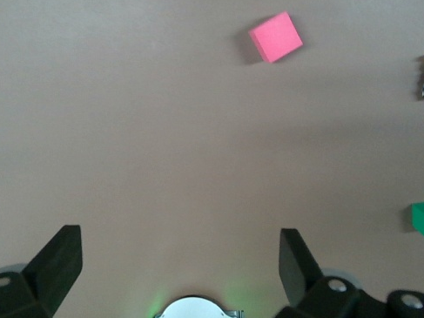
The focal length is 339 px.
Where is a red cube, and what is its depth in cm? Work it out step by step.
Location: (276, 37)
Opposite edges: (266, 20), (285, 55)
Apparent size = √((285 − 266)² + (55 − 20)²) = 40 px
True size ≈ 6.4 cm
Depth = focal length × true size / apparent size = 339 × 6.4 / 40 = 54.2 cm
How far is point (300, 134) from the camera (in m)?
0.630
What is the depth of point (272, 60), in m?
0.545
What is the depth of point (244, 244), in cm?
68.2
